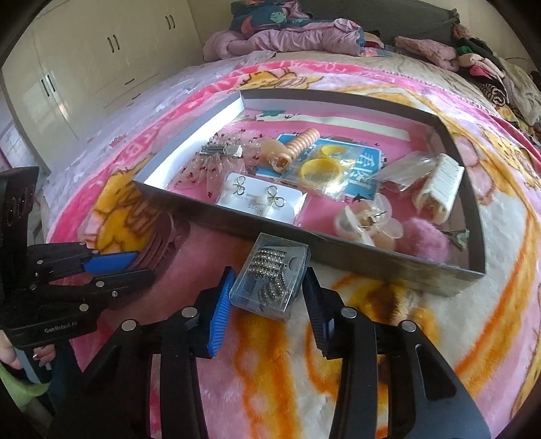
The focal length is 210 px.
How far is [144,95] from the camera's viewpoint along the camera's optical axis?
86.8 cm

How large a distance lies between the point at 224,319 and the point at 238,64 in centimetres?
100.1

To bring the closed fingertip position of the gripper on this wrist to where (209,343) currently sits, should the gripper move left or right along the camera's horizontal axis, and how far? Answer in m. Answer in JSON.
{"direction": "left", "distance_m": 0.022}

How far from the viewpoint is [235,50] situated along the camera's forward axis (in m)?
1.03

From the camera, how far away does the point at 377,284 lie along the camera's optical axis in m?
0.12

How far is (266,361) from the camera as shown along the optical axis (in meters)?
0.10

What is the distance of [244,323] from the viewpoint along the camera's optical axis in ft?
0.39

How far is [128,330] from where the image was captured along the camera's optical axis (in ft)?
0.19

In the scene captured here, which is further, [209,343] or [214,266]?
[214,266]

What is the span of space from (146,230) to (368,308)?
0.20 meters

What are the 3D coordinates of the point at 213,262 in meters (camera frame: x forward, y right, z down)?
(0.151, -0.042, 0.031)

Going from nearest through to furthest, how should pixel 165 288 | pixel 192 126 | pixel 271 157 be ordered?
pixel 165 288 → pixel 271 157 → pixel 192 126

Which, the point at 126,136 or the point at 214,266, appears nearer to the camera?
the point at 214,266

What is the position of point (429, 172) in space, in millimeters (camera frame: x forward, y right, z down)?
(135, 138, -43)

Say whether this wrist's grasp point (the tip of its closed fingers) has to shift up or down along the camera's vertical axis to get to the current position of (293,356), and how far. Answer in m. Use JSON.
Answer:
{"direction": "down", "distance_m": 0.043}

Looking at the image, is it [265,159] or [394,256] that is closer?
[394,256]

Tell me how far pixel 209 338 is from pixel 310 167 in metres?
0.15

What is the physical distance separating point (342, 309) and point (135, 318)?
0.16 m

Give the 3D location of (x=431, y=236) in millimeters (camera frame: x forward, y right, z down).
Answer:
(96, 97, 9)

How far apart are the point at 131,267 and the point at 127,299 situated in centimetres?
2.9

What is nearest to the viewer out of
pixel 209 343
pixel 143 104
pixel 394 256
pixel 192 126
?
pixel 209 343

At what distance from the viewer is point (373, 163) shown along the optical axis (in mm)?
183

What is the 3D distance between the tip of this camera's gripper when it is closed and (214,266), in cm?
4.6

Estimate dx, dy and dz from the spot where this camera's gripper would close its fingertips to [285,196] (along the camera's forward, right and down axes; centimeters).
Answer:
(2.4, 1.2, -5.5)

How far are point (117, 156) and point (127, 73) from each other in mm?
2080

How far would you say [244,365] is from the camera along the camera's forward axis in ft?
0.34

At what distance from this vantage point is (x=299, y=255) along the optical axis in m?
0.11
